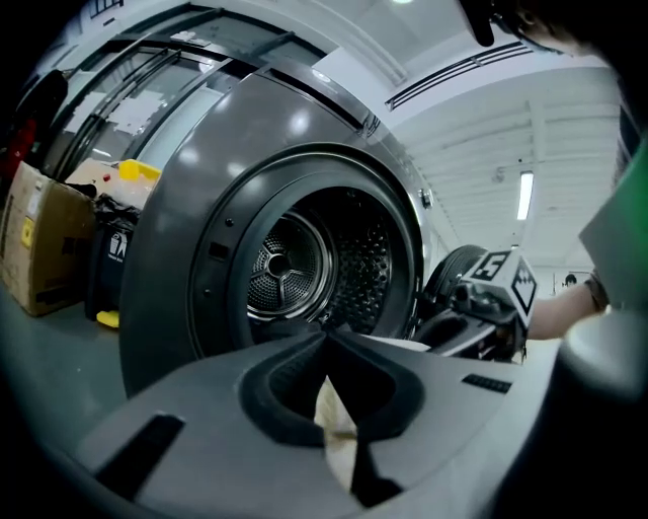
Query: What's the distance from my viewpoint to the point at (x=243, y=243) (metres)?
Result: 0.139 metres
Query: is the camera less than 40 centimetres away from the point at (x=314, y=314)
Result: No
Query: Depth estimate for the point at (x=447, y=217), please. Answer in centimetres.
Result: 293.9 centimetres
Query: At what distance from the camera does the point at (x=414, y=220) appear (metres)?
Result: 0.331 metres
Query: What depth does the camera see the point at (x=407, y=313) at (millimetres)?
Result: 356 millimetres
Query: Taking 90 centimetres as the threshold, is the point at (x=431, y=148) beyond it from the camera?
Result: Yes
